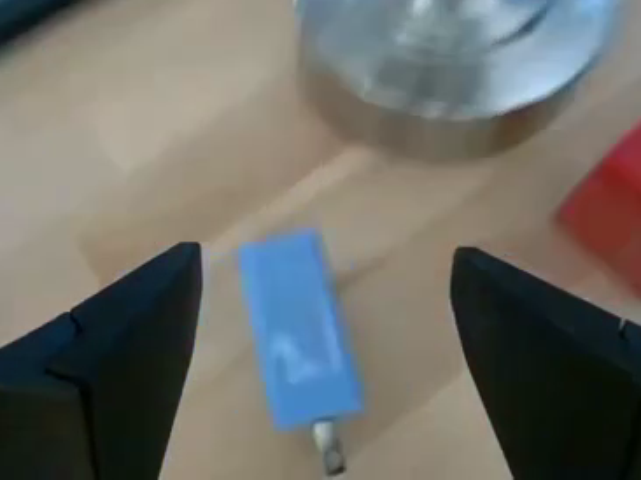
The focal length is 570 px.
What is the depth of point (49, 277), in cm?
23.1
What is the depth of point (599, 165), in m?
0.174
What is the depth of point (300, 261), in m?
0.174
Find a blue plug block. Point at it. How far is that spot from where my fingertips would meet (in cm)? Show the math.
Where the fingertips would meet: at (324, 269), depth: about 11.0 cm
Blue plug block: at (307, 367), depth: about 16.1 cm
Forward = object depth - fingertip depth = 16.1 - 11.0 = 5.1 cm
Right of the fingertips: about 0.0 cm
Down from the fingertips: about 3.7 cm
Total distance = sqrt(forward^2 + right^2 + down^2) = sqrt(5.1^2 + 0.0^2 + 3.7^2) = 6.3 cm
